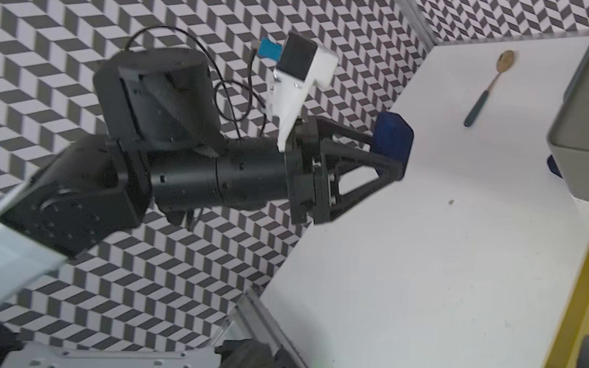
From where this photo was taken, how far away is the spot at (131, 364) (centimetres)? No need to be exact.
About 47 cm.
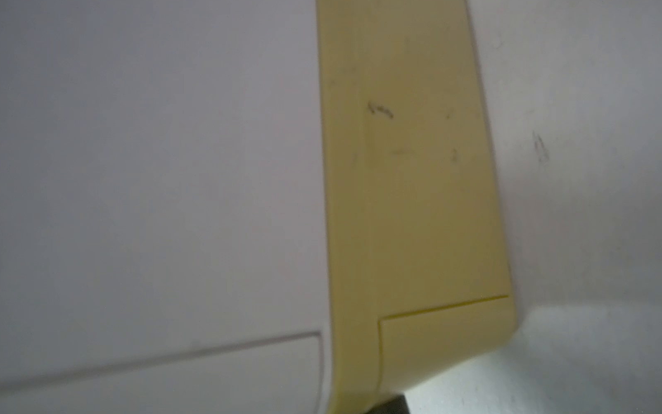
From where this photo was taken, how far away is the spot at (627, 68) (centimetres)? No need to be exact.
About 7 cm.
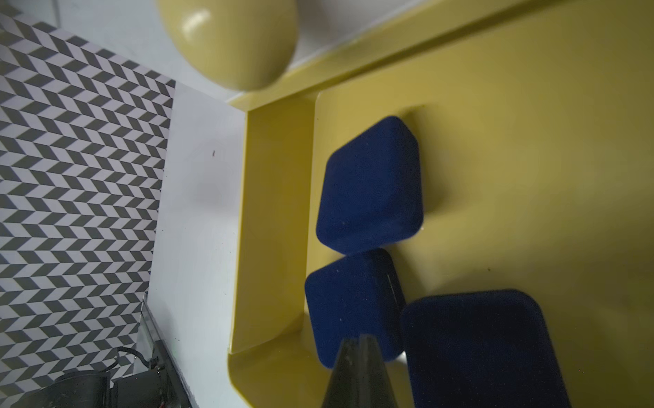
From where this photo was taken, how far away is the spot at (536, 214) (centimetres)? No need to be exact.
About 9 cm.
